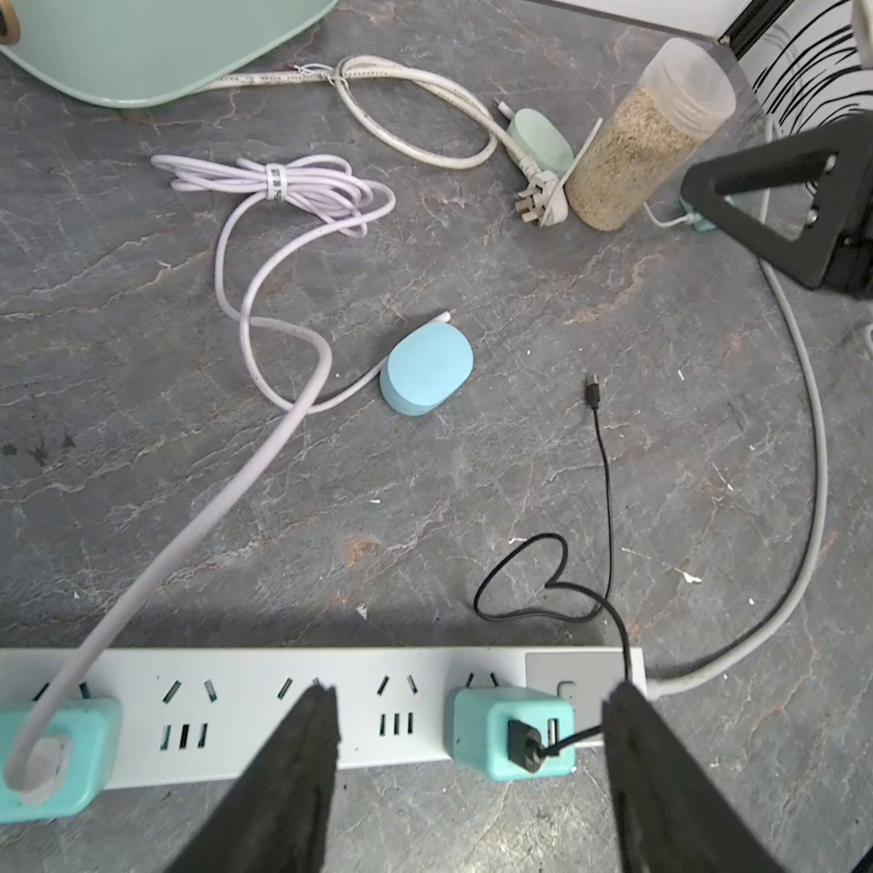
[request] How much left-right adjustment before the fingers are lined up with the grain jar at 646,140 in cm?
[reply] right by 12.8
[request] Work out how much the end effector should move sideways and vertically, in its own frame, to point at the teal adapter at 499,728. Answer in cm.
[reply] right by 1.2 / down by 11.9
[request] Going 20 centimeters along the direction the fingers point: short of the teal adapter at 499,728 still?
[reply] no
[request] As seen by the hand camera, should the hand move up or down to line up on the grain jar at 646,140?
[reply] up
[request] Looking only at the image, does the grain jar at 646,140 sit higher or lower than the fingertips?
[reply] higher
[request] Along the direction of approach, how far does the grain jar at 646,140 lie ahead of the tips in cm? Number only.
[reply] 36.4
